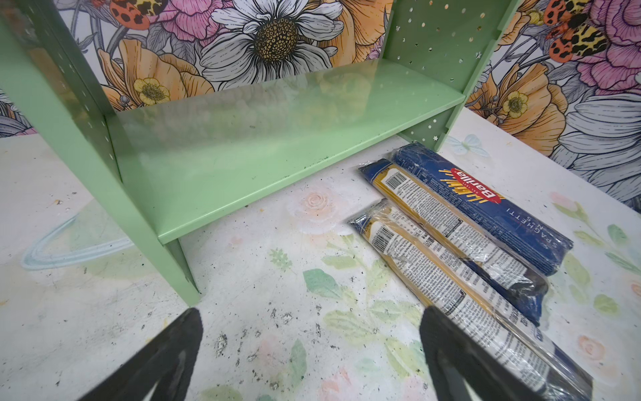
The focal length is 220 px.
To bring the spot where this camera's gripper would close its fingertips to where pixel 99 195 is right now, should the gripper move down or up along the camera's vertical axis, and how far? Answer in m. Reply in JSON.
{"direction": "up", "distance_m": 0.049}

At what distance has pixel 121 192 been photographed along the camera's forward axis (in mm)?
131

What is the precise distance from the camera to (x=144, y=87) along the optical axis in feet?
1.54

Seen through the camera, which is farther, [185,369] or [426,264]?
[426,264]

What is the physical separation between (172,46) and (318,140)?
1.310ft

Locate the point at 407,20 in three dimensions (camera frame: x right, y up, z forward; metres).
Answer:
(0.182, 0.307, 0.429)

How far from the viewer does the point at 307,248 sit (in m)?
0.31

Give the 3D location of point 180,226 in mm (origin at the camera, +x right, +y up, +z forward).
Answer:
(-101, -24, 173)

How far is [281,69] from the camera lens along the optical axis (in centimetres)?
55.5

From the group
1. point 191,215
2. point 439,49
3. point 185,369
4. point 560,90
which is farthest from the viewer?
point 560,90

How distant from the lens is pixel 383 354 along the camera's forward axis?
23.8 centimetres

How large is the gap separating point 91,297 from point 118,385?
281 mm

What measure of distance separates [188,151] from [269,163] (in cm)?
8.4

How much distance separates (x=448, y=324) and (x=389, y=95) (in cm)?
34.7

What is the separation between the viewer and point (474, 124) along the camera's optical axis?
60.0 centimetres

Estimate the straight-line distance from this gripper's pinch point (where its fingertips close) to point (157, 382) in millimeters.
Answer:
53

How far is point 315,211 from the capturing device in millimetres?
359

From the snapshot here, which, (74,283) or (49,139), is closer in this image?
(49,139)

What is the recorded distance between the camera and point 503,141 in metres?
0.55

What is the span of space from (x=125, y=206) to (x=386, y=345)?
266 mm

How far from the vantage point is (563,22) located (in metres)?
0.50

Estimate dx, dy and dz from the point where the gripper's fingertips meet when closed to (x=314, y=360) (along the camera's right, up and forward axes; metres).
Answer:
(0.003, -0.109, 0.135)

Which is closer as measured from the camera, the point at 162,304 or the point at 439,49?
the point at 162,304

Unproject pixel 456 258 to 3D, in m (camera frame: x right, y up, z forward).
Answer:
(0.188, -0.079, 0.293)

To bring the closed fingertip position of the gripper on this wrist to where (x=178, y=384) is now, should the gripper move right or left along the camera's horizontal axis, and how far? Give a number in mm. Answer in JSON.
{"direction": "left", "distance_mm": 46}

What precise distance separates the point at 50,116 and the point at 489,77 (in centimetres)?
88.2

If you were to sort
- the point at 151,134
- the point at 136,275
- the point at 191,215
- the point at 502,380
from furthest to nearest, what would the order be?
the point at 136,275
the point at 151,134
the point at 191,215
the point at 502,380
